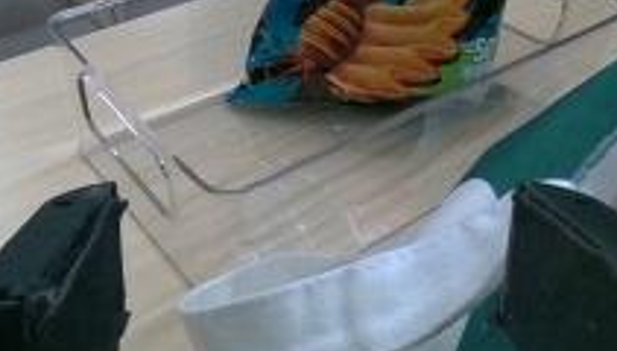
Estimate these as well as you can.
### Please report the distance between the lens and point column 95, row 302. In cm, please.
Maybe 7.9 cm.

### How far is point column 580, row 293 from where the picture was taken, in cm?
It's 8.5 cm away.

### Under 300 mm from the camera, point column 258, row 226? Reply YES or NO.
YES

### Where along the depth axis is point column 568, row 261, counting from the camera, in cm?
8.7 cm from the camera.

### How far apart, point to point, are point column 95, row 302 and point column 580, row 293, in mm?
Straight line: 63 mm.

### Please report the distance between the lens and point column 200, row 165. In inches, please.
The camera is 13.4 in from point column 200, row 165.

